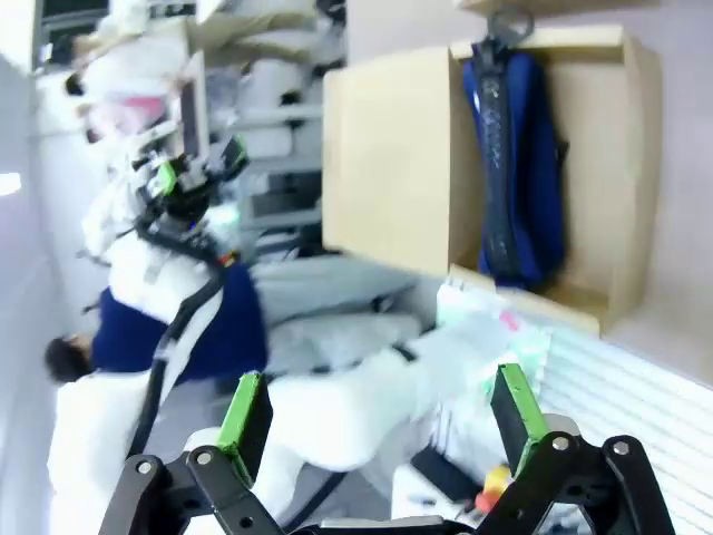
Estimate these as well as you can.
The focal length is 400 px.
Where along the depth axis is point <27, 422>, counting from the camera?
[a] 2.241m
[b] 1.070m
[a] 2.241m
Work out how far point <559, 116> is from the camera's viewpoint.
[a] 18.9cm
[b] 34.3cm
[b] 34.3cm
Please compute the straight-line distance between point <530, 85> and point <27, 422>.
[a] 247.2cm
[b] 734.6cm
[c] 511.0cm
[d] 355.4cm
[d] 355.4cm
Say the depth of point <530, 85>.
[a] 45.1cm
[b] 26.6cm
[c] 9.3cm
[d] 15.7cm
[b] 26.6cm
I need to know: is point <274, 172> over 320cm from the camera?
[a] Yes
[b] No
[b] No
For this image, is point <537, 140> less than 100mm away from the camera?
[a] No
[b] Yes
[a] No
